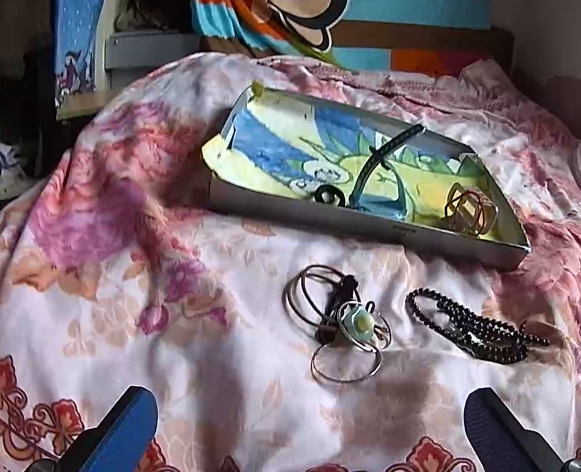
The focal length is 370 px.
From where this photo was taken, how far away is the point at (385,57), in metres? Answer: It's 1.577 m away.
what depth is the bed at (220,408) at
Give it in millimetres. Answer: Roughly 173 mm from the viewpoint.
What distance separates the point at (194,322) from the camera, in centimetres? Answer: The camera is 21.3 cm from the point at (194,322).
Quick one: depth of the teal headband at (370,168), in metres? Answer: 0.333 m, roughly.
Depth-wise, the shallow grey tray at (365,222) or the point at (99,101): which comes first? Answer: The shallow grey tray at (365,222) is nearer the lens.
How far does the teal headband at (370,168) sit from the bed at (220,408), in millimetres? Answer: Approximately 246 mm.
